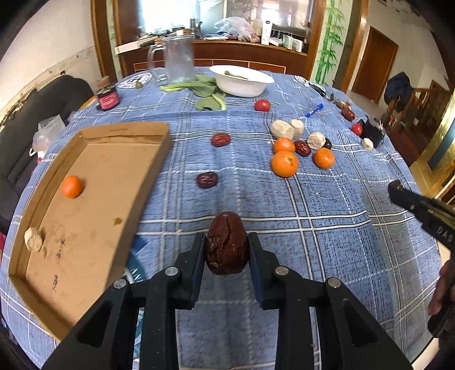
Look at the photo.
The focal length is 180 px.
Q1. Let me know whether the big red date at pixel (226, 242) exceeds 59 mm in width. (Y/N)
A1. N.

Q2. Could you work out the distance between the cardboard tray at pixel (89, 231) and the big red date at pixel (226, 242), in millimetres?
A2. Around 177 mm.

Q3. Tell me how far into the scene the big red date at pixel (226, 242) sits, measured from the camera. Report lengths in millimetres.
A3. Around 103 mm.

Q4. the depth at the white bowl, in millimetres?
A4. Around 328 mm.

